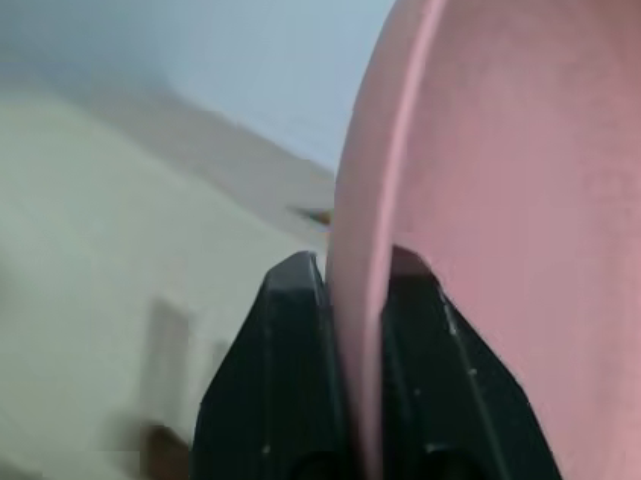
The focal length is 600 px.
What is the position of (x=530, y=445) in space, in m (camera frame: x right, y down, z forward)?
(0.021, 0.021, 0.063)

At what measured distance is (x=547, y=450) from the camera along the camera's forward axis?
0.06m

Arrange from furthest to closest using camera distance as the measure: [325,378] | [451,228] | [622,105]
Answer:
[622,105], [451,228], [325,378]

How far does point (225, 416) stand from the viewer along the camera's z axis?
0.199 feet

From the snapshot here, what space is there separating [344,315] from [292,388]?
13mm

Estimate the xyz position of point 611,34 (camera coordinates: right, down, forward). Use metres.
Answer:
(0.081, -0.058, 0.172)

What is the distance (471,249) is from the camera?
0.14 metres

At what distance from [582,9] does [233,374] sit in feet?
0.48

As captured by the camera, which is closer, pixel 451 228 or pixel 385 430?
pixel 385 430

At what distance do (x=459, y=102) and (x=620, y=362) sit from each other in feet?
0.37

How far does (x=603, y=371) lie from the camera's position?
0.621 ft

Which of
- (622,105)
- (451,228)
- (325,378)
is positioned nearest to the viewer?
(325,378)

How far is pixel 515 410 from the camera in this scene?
6.4 cm

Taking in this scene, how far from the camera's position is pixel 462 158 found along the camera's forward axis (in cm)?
13.5

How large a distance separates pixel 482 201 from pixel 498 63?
0.03 meters

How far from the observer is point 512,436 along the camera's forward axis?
6.2 cm

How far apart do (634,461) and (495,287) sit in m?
0.09

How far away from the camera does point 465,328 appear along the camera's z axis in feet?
0.23

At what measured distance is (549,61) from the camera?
0.16 m

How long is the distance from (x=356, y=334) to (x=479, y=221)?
81mm

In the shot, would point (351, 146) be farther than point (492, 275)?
No

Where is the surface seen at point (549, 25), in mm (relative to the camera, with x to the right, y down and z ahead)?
(58, -55, 156)

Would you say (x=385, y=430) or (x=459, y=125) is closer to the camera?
(x=385, y=430)
